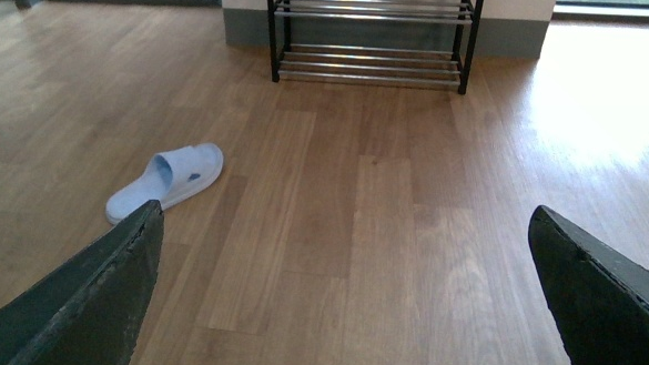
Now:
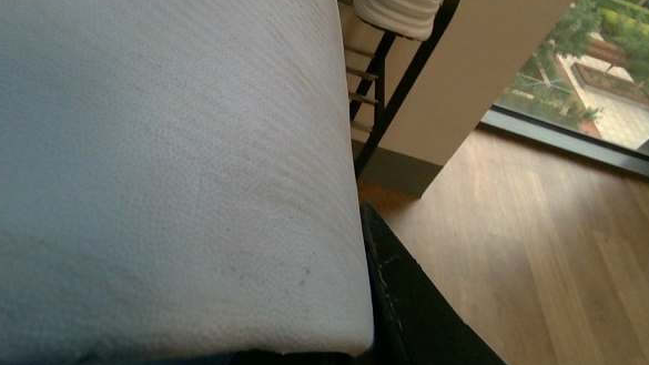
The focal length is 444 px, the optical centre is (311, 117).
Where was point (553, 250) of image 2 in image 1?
out of view
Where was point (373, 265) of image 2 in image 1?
on the gripper
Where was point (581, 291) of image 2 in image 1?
out of view
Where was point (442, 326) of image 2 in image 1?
on the gripper
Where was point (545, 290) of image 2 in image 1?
out of view
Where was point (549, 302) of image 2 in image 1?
out of view
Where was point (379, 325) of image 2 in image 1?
on the gripper
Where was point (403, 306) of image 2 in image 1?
on the gripper
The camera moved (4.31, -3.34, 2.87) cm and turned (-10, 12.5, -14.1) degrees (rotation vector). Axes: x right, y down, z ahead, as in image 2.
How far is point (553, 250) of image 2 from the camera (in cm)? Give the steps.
Match in image 1: out of view, so can't triangulate
Depth by eye ≈ 100.1 cm
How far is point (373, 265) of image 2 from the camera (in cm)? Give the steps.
Match in image 1: it moves with the camera, so can't triangulate
Depth by eye ≈ 7.1 cm
